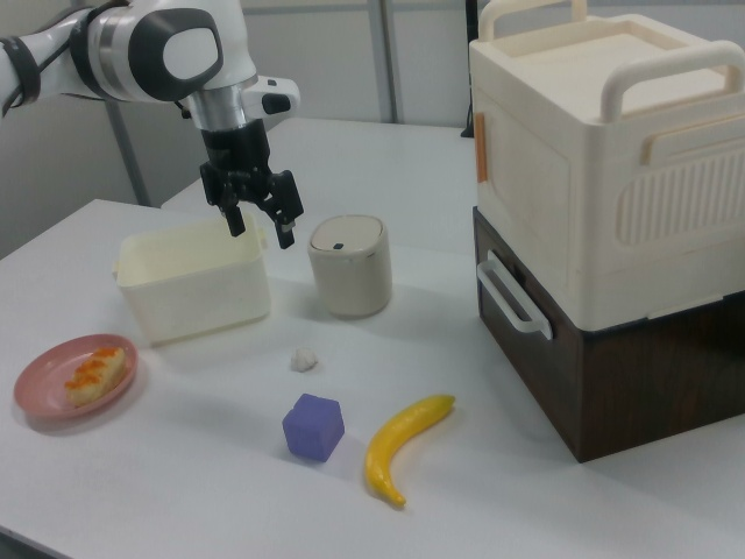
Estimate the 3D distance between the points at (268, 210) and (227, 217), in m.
0.089
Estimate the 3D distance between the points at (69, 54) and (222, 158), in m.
0.196
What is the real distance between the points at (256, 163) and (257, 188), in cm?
3.3
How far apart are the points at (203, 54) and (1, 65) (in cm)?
19.0
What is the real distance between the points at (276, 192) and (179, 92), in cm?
17.3
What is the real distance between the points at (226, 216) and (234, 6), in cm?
27.6
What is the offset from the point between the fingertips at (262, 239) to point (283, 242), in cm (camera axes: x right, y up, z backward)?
3.3, -0.7, 3.9
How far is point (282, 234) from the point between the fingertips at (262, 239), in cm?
5.5
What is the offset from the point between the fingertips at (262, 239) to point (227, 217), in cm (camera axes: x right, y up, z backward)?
-4.7, 3.0, -0.2
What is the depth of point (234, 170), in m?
0.849
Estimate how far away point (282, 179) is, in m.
0.850
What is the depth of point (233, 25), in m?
0.774
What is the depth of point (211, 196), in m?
0.937
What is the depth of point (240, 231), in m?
0.964
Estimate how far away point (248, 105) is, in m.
0.810
